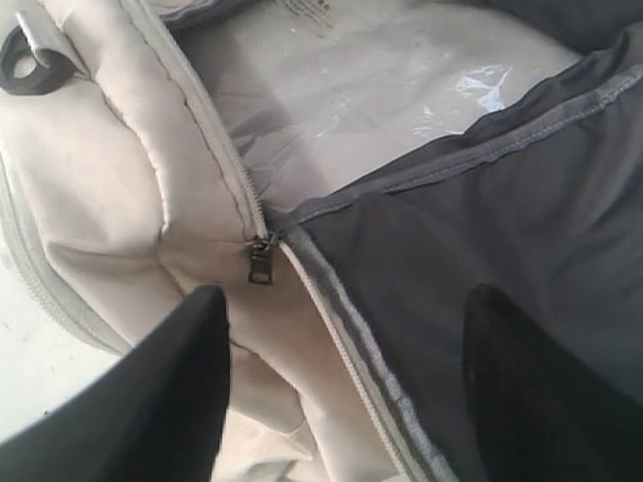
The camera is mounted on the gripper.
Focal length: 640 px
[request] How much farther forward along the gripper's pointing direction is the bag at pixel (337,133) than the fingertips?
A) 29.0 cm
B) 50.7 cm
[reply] A
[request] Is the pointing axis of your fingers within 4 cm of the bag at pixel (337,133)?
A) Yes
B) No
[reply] B
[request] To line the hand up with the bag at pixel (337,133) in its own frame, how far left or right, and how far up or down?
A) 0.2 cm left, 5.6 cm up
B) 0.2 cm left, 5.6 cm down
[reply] B
